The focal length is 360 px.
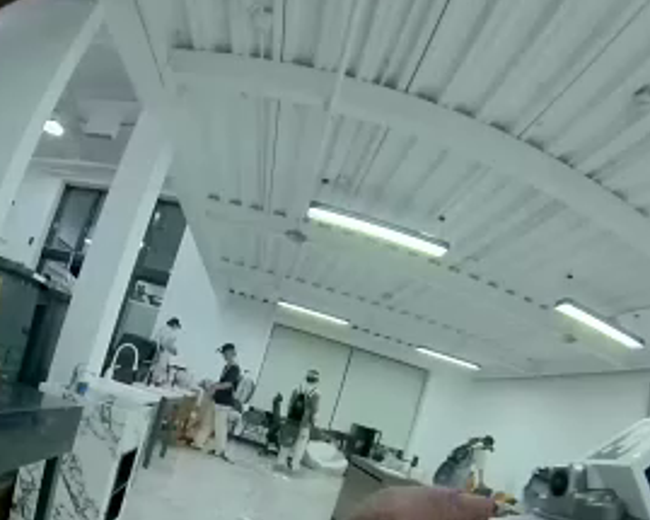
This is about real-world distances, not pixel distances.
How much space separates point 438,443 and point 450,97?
439.8cm

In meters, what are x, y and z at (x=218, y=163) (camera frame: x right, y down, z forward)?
(-0.913, -0.910, 3.359)

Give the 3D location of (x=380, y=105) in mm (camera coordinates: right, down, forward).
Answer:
(342, -896, 2274)

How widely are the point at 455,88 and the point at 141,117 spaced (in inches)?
76.31

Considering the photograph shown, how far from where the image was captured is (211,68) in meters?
2.18

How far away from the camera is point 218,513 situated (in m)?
2.30

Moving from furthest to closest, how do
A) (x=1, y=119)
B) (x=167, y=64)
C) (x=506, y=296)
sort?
(x=506, y=296)
(x=167, y=64)
(x=1, y=119)

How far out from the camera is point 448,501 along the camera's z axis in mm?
190

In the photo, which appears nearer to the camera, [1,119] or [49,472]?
[49,472]

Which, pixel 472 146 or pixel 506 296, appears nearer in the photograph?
pixel 472 146

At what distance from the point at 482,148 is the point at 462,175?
546 mm

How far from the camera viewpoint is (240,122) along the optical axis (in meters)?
2.83

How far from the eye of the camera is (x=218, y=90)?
254.1 cm

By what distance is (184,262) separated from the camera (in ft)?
16.12

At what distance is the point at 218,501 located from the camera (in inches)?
100.25

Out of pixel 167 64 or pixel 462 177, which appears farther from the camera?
pixel 462 177

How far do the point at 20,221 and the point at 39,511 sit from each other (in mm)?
5941

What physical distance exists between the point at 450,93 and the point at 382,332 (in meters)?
3.46

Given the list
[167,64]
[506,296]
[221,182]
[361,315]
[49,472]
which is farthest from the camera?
[361,315]

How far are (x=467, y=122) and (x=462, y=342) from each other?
3.66 meters

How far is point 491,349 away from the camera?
17.339 ft

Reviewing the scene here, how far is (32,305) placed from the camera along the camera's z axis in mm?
1613

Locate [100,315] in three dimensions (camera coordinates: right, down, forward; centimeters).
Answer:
(-126.8, 25.9, 182.9)
